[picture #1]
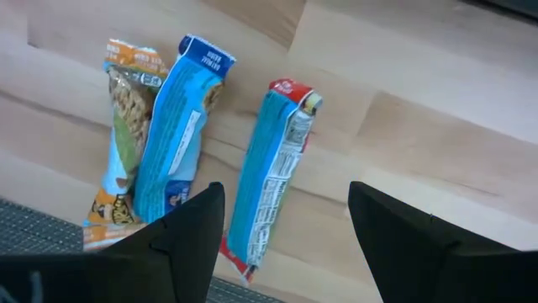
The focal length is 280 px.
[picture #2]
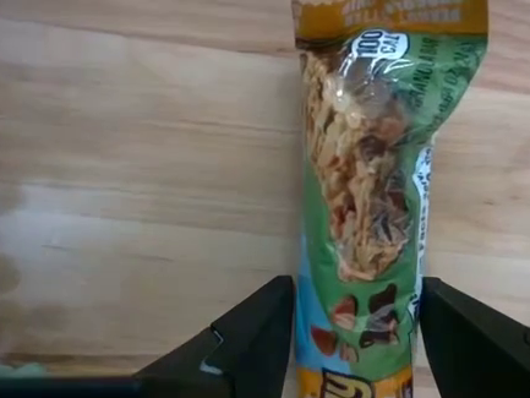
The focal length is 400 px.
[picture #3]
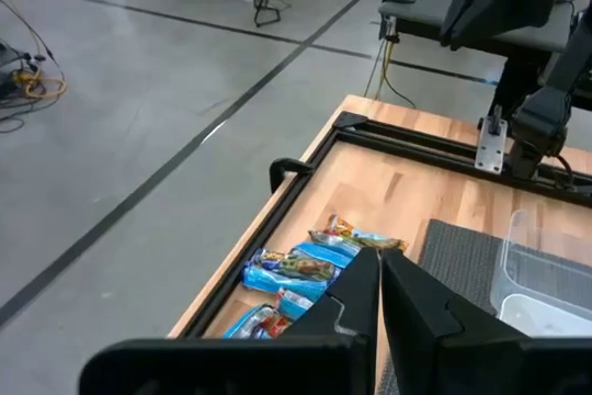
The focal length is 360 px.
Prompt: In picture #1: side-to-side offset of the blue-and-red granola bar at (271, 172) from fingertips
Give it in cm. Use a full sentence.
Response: The lateral offset of the blue-and-red granola bar at (271, 172) from the gripper fingertips is 0.9 cm left.

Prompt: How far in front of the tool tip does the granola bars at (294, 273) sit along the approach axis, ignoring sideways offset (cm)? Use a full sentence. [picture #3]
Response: Only counting the approach direction, the granola bars at (294, 273) are forward of the fingertip plane by 33.7 cm.

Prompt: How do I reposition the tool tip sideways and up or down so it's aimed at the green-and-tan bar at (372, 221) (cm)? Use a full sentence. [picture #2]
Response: The lateral and vertical move bringing the gripper in line with the green-and-tan bar at (372, 221) is 0.1 cm right and 2.8 cm up.

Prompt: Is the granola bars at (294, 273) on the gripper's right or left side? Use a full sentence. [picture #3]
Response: For alignment with the granola bars at (294, 273), the direction of travel is left.

